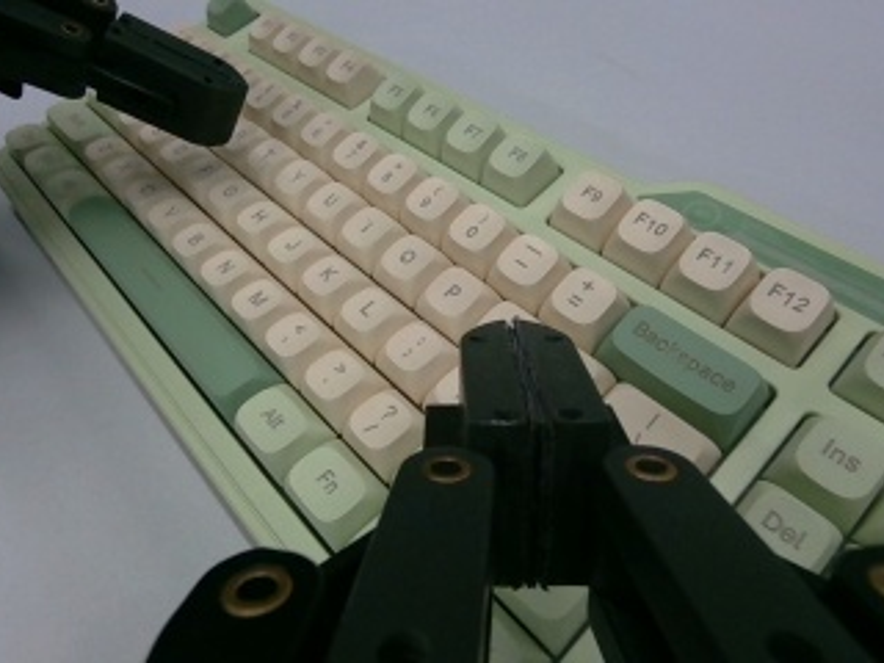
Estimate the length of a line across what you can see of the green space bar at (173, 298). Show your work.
Actual size ≈ 1.7 cm
Edges: (144, 322), (191, 284)
Apparent size = √((191 - 144)² + (322 - 284)²) = 60 px
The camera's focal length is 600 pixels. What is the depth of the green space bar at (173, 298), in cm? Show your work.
Distance from the camera = focal length · actual size / apparent size = 600 · 1.7 / 60 = 17.0 cm
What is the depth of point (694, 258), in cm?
14.7
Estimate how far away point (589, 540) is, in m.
0.072
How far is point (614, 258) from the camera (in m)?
0.160
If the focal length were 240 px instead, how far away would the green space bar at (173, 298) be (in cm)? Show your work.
Distance from the camera = focal length · actual size / apparent size = 240 · 1.7 / 60 = 6.8 cm
